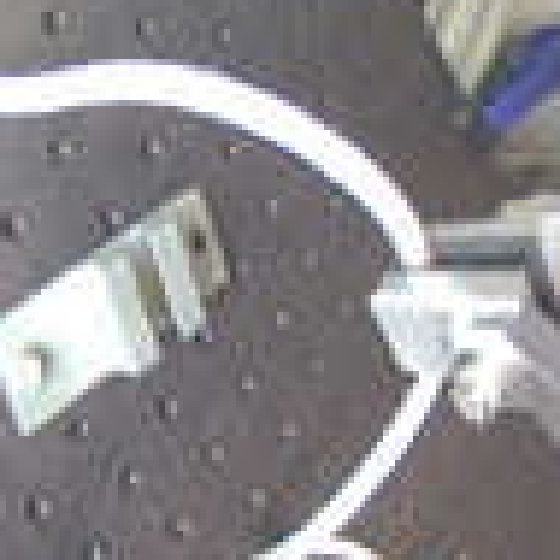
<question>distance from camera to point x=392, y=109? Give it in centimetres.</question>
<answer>29.9 centimetres</answer>
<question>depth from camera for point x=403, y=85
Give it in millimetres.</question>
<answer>305 millimetres</answer>
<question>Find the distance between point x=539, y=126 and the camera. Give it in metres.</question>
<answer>1.204 metres</answer>
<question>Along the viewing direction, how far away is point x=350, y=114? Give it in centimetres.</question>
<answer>28.1 centimetres</answer>
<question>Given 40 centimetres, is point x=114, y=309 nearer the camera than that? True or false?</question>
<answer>true</answer>
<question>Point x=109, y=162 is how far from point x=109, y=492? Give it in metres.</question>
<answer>0.086 metres</answer>
